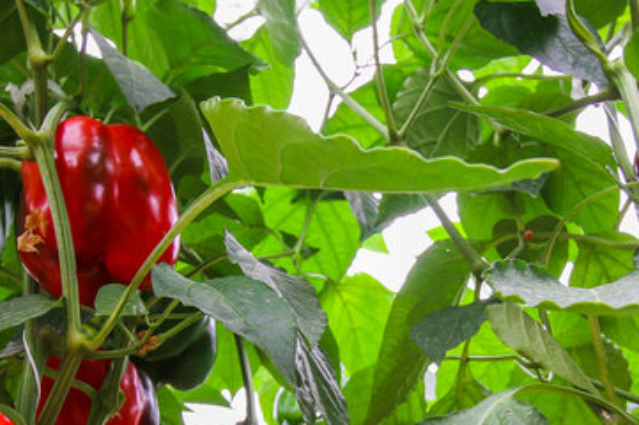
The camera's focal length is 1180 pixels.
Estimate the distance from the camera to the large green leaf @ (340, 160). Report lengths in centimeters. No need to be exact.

41

